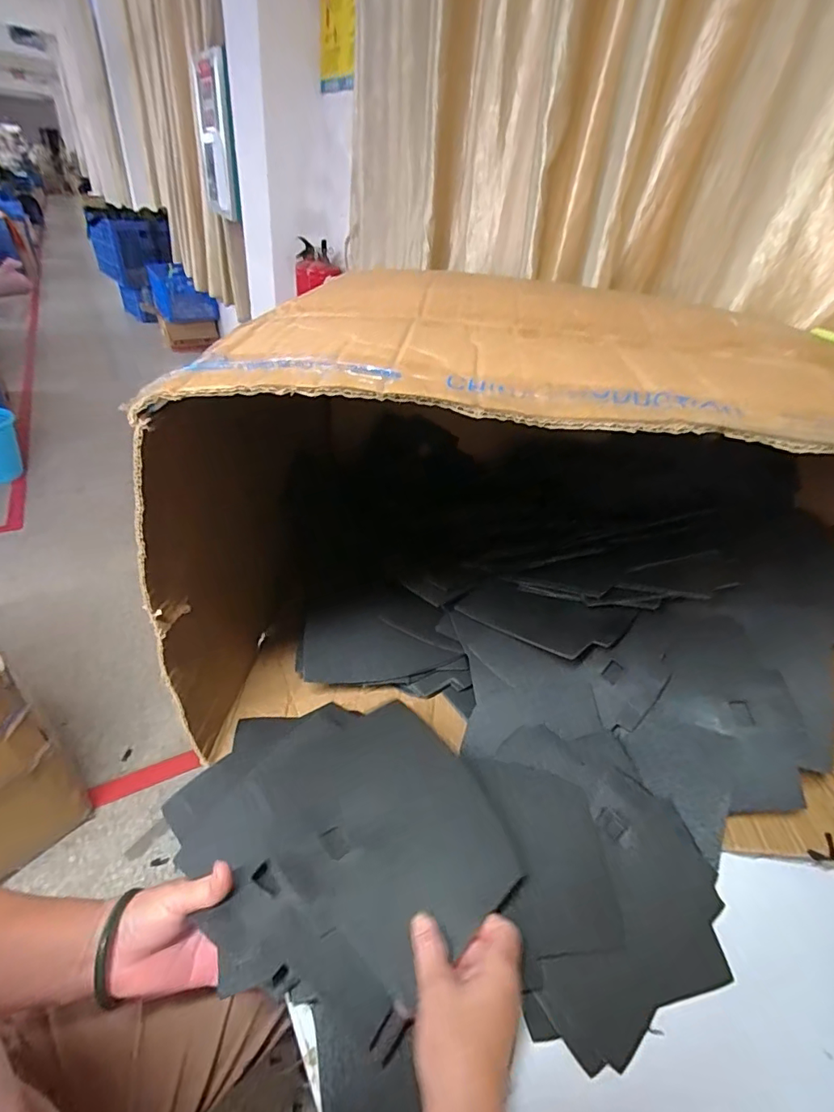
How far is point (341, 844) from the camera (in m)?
0.426
